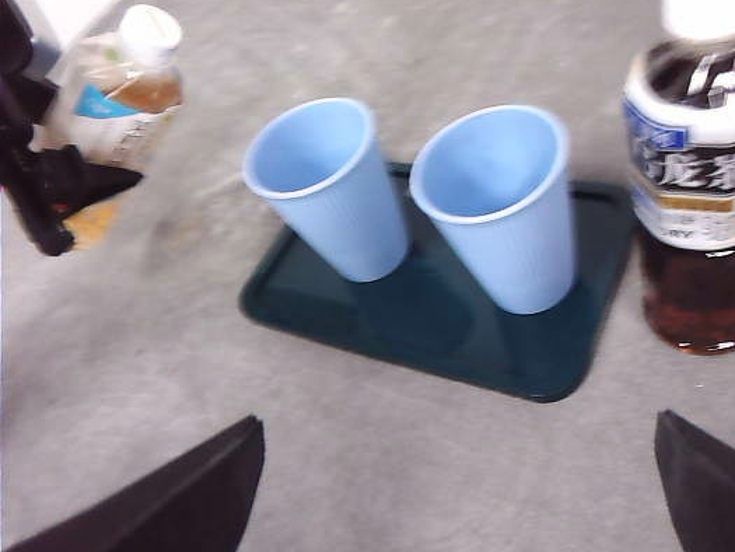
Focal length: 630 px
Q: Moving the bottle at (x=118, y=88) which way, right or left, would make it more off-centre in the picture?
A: Left.
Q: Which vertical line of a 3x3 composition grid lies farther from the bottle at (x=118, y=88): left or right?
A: Right.
